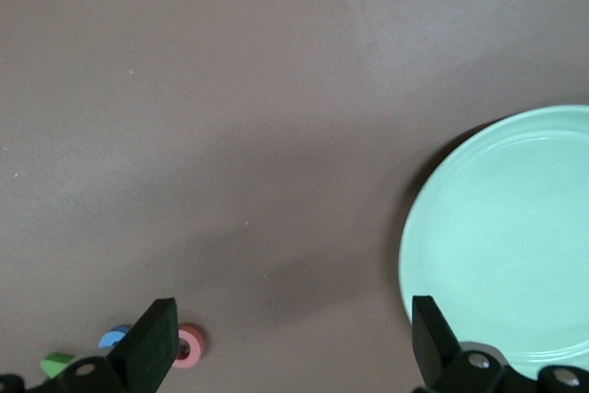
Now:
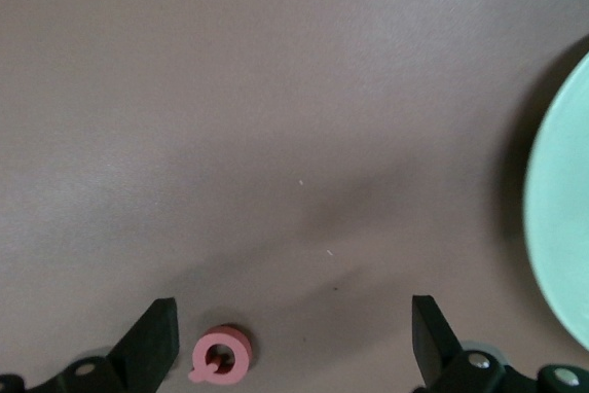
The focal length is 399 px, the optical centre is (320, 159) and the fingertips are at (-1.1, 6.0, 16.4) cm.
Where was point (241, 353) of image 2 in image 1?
[195, 345]
